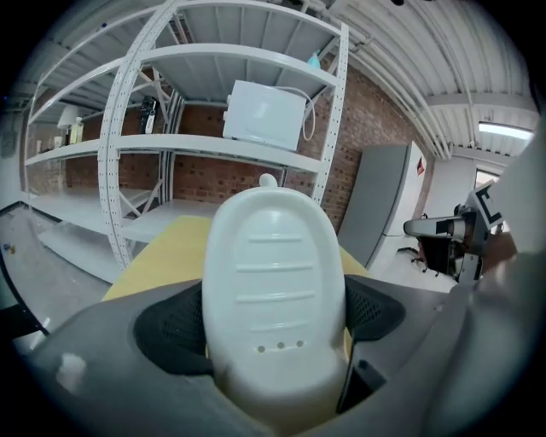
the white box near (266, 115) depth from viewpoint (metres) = 0.408
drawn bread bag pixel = can't see any drawn bread bag
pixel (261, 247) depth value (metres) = 0.071
